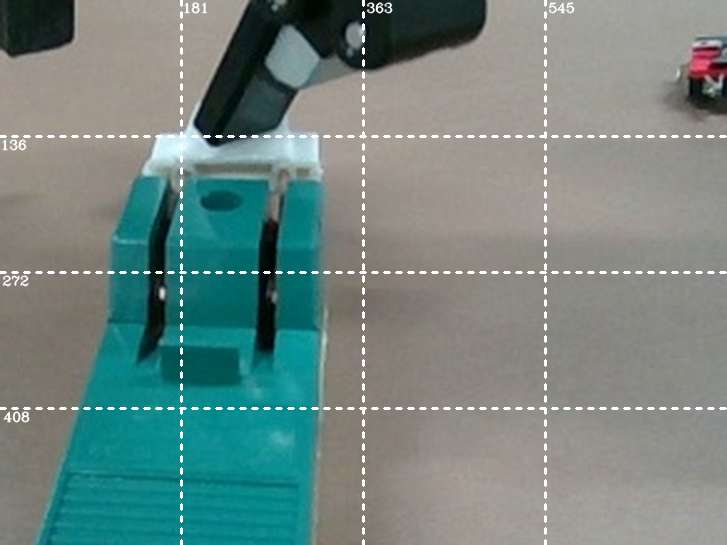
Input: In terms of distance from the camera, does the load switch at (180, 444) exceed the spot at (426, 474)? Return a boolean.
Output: False
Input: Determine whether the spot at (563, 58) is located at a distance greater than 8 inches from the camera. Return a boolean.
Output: True
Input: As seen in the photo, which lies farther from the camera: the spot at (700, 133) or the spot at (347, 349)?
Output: spot at (700, 133)
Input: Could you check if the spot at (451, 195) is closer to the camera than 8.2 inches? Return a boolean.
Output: False
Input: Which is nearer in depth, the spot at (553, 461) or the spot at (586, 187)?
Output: spot at (553, 461)
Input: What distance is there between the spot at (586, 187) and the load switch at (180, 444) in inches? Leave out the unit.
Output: 7.4
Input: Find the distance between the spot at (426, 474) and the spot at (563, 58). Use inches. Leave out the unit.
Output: 9.6
